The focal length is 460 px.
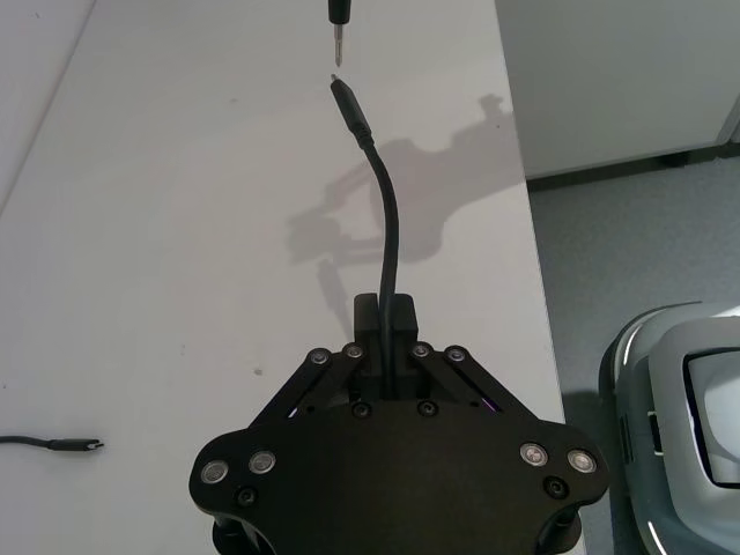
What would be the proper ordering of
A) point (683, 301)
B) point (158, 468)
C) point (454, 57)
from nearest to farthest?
1. point (158, 468)
2. point (454, 57)
3. point (683, 301)

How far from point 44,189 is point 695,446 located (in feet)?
2.732

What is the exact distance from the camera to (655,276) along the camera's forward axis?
3.049ft

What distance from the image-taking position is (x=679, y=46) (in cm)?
76.0

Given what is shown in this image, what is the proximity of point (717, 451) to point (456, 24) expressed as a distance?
628 millimetres

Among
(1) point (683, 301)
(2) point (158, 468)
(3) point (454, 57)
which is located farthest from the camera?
(1) point (683, 301)

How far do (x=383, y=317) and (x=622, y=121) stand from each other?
94.2 cm

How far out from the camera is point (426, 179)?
32.7 cm

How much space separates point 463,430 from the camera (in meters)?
0.114

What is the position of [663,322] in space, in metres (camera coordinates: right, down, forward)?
(0.525, 0.077, 0.805)

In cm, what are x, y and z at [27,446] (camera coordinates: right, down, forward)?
(-20.9, 10.3, 27.5)

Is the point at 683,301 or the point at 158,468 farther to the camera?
the point at 683,301

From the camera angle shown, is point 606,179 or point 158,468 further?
point 606,179

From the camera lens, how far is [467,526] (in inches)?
3.72

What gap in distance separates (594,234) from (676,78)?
0.331 meters

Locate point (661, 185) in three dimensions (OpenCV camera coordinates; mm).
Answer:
(675, -215, 1039)

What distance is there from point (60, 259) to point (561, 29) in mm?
783

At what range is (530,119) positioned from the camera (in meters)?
0.894

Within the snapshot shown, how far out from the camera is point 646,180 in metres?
1.053

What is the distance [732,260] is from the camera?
2.998 feet

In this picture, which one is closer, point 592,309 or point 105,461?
point 105,461

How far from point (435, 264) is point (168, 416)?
187 millimetres

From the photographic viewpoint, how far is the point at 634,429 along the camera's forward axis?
2.504ft
